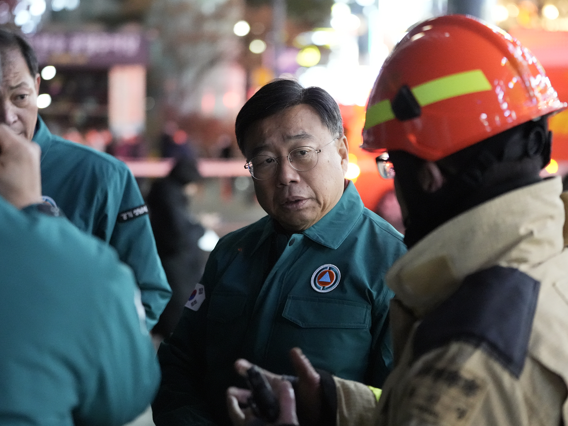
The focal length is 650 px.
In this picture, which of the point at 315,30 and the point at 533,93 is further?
the point at 315,30

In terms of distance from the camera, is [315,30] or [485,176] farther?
[315,30]

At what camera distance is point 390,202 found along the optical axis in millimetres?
9430

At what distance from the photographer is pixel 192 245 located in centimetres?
558

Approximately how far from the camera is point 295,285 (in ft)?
6.96

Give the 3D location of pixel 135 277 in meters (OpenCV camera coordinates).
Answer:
(-0.62, 0.27, 2.75)

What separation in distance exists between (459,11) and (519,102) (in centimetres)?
367

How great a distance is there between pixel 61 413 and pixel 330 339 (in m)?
0.98

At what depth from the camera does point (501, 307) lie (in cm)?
126

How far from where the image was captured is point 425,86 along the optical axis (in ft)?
5.06

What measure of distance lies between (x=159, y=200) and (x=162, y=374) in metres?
3.40

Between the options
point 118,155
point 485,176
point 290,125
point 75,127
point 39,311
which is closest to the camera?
point 39,311

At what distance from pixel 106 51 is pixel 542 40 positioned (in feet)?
72.4

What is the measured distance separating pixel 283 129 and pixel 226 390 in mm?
898

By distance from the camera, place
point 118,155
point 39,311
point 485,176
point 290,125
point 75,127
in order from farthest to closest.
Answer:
point 75,127, point 118,155, point 290,125, point 485,176, point 39,311

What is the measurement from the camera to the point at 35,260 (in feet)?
3.82

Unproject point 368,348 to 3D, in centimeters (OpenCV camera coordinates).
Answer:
(27, 43, 206)

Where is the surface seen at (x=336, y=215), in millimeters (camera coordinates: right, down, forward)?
(183, 10, 2266)

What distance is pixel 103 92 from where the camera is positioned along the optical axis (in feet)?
96.6

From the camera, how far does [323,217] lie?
7.44 feet

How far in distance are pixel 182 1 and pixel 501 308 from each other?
3058cm

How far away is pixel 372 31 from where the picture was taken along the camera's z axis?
783 inches

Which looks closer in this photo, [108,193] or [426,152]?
[426,152]
